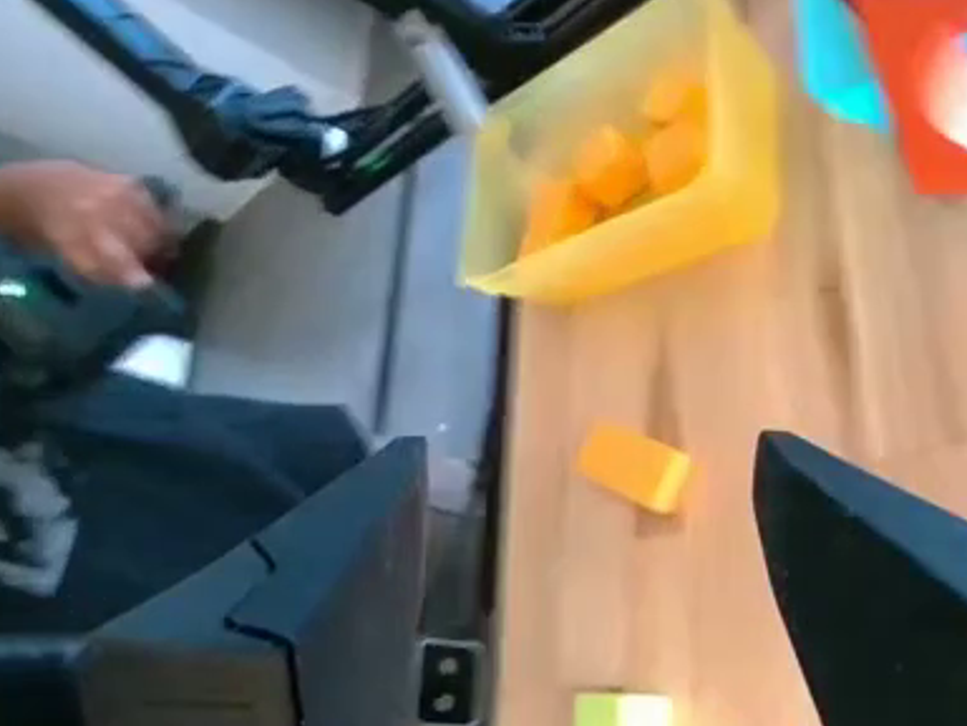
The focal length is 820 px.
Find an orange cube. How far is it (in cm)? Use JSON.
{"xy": [610, 165], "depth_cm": 48.1}
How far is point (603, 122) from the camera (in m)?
0.510
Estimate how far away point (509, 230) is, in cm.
53.7
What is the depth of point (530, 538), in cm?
47.4
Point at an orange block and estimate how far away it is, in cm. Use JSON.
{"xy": [633, 465], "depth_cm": 41.5}
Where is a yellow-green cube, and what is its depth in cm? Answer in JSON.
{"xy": [620, 719], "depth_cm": 35.3}
